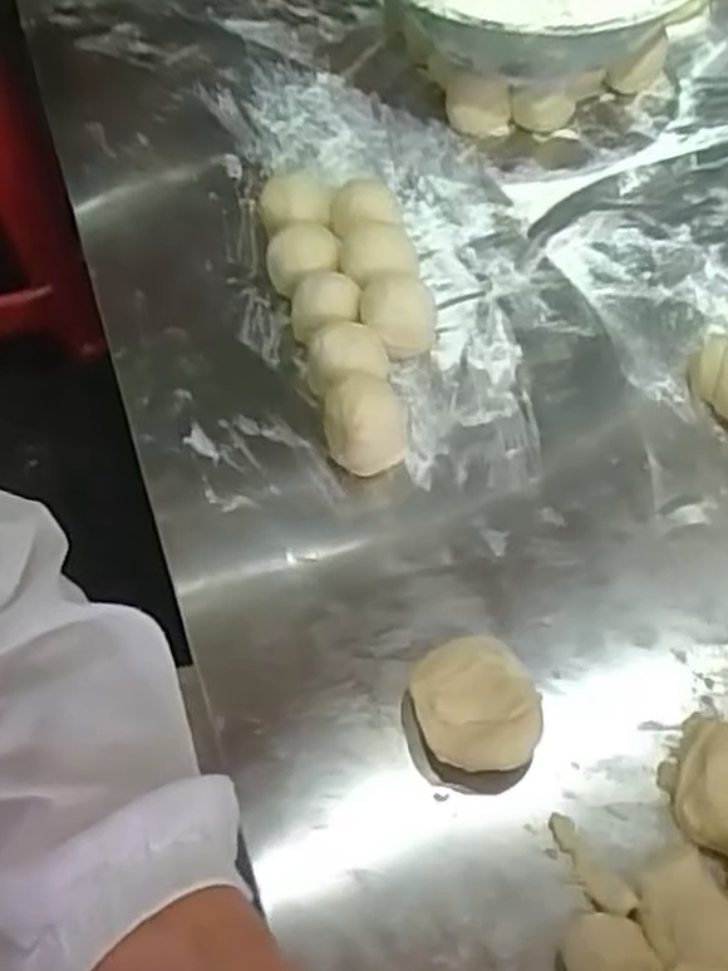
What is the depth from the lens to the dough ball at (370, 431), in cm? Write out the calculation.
Edge pixels: (365, 373), (365, 478)
Actual size across the view ≈ 6.7 cm
Size in pixels = 478 − 373 = 105 px
Focal length ≈ 930 px
Depth = focal length × actual size ÷ size in pixels = 930 × 6.7 ÷ 105 = 59.3 cm
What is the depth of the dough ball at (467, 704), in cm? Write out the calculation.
Edge pixels: (475, 635), (475, 774)
Actual size across the view ≈ 7.4 cm
Size in pixels = 774 − 635 = 139 px
Depth = focal length × actual size ÷ size in pixels = 930 × 7.4 ÷ 139 = 49.5 cm
